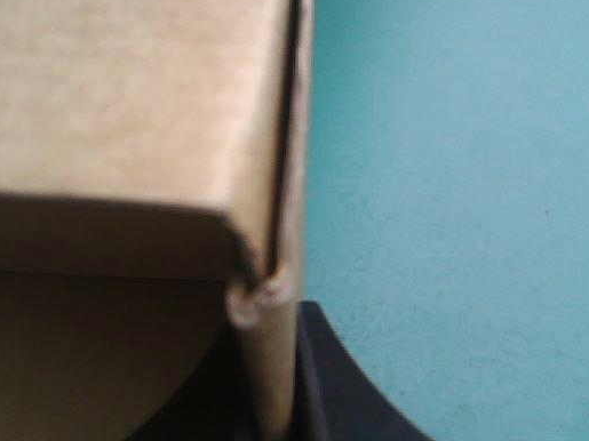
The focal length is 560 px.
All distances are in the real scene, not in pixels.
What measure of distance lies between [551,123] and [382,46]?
0.107m

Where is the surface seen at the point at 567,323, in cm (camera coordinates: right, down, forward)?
(11.5, 4.4, 24.9)

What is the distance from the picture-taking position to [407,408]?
230 millimetres

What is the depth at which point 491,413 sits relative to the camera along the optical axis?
229 millimetres

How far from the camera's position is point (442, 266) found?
0.865 feet

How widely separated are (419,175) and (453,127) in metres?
0.040

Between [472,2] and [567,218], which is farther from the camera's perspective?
[472,2]

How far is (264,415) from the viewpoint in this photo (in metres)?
0.089

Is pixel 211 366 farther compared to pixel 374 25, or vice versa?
pixel 374 25

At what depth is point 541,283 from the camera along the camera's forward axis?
259 mm

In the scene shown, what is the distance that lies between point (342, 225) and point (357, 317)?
0.154ft

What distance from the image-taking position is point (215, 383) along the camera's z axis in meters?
0.087

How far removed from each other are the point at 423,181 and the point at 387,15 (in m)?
0.133

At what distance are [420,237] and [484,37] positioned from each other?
0.507 ft

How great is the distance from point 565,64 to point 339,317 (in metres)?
0.211

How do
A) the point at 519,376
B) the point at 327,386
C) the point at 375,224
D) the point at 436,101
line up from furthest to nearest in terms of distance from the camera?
the point at 436,101 > the point at 375,224 > the point at 519,376 > the point at 327,386

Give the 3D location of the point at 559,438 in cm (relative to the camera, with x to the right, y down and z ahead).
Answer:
(10.0, 8.2, 22.4)

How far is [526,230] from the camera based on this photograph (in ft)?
0.900

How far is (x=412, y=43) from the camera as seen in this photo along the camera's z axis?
347mm

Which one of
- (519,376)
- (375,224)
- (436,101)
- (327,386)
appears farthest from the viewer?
(436,101)

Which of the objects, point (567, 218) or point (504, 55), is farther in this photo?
point (504, 55)

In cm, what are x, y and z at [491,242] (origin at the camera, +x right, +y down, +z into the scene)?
(9.2, 1.0, 27.0)

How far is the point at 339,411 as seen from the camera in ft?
0.264
